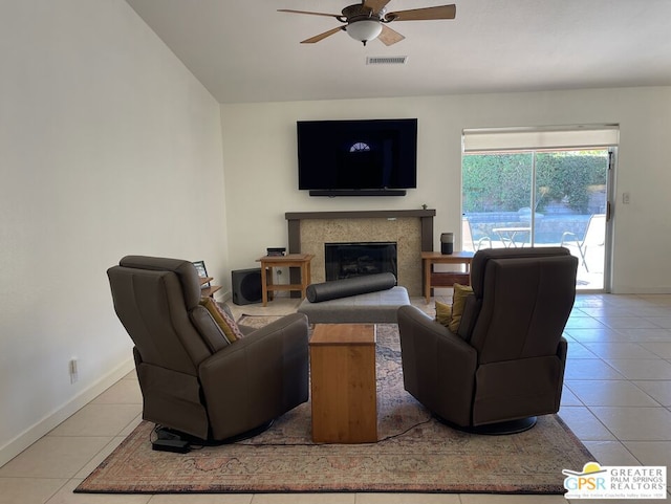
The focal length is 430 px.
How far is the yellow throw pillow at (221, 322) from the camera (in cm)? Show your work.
Opposite edges: (205, 296), (238, 340)
True size ≈ 28.8 cm
Size in pixels = sqrt((238 - 205)^2 + (340 - 296)^2) = 55 px
Distance = focal length * true size / size in pixels = 430 * 28.8 / 55 = 225.2 cm
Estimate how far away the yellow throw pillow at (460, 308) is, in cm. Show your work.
Opposite edges: (460, 284), (455, 333)
True size ≈ 26.9 cm
Size in pixels = sqrt((460 - 455)^2 + (333 - 284)^2) = 49 px
Distance = focal length * true size / size in pixels = 430 * 26.9 / 49 = 236.1 cm
